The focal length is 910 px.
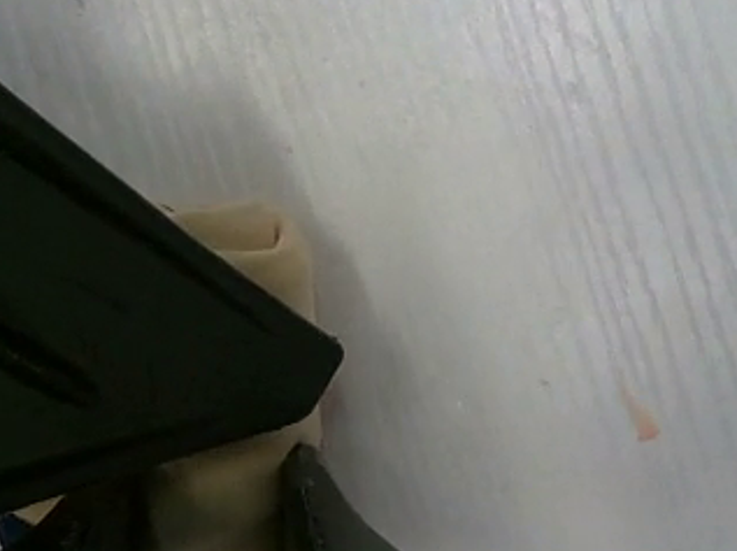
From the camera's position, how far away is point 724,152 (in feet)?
0.494

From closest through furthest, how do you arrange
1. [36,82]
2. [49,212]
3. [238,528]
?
[49,212] → [238,528] → [36,82]

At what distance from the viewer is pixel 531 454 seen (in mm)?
158

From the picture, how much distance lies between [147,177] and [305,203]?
28 millimetres

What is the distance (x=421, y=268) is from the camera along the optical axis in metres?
0.154

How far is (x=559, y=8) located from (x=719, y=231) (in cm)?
4.4

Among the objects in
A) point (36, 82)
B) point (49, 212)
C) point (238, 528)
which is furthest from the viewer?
point (36, 82)

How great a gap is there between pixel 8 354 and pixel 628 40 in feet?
0.347

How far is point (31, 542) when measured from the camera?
0.312ft

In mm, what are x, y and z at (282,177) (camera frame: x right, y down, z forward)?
(-15, -16, 153)

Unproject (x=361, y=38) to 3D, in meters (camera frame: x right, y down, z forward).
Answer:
(-0.001, -0.039, 0.150)

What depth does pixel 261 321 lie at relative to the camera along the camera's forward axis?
11.9 cm

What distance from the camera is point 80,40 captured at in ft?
0.496

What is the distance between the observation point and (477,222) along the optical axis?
153 mm

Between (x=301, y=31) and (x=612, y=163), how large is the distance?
55 millimetres

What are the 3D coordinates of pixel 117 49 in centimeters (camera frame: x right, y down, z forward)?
(-4.3, -3.8, 15.1)

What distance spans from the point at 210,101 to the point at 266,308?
0.049 m

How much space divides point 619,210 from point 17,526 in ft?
0.385

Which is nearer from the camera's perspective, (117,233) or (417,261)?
(117,233)

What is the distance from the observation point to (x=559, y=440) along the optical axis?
0.517 feet

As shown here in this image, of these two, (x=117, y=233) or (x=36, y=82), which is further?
(x=36, y=82)

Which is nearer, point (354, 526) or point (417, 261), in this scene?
point (354, 526)

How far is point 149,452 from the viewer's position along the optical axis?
0.375 feet
